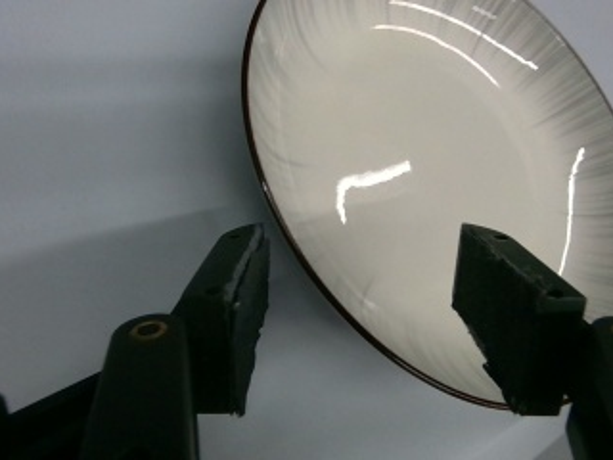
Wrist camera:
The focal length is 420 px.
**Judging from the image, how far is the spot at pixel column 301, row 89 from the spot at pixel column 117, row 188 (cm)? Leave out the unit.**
7.0

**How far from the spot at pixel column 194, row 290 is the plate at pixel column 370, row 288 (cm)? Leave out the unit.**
7.6

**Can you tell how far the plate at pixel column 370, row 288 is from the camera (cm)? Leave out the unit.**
13.5

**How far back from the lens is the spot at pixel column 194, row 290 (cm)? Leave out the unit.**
7.0

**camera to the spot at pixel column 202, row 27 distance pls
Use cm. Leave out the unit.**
15.3

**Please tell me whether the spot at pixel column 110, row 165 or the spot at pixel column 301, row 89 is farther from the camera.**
spot at pixel column 301, row 89

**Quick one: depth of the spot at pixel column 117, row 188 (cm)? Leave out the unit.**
12.6

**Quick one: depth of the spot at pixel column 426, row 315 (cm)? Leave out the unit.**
14.1

